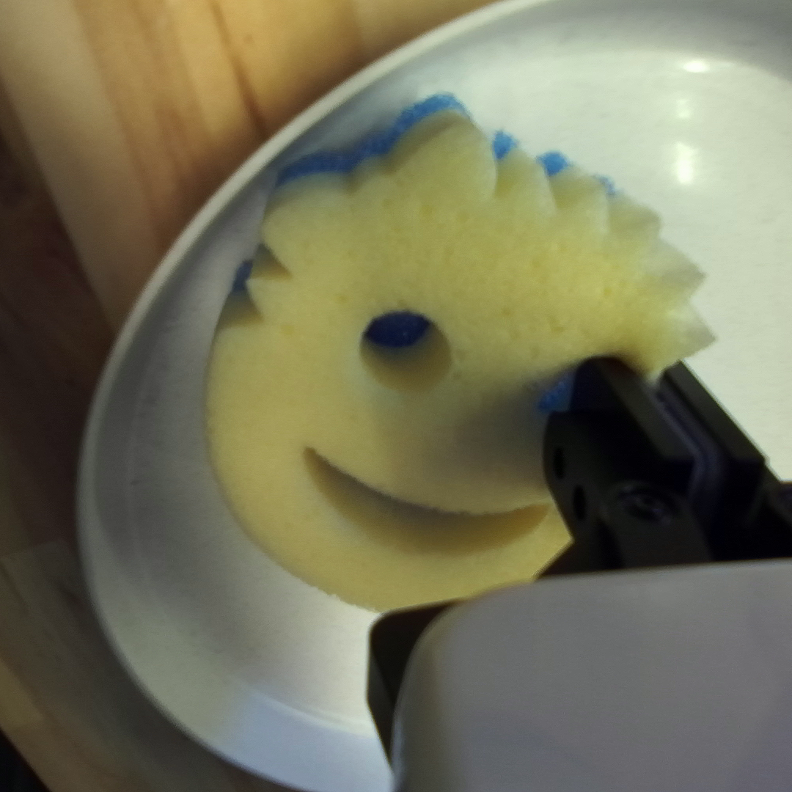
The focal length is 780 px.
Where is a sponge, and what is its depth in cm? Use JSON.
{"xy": [457, 268], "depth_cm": 13.9}
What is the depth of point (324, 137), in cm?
15.6
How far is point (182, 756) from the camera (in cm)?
26.6
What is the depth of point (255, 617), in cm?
23.3
